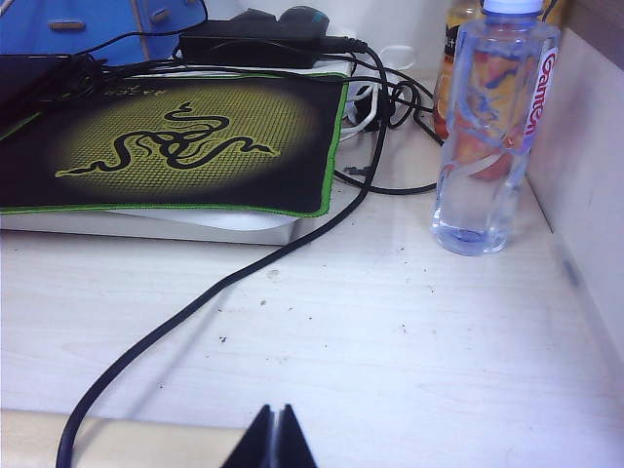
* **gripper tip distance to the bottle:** 24.0 cm
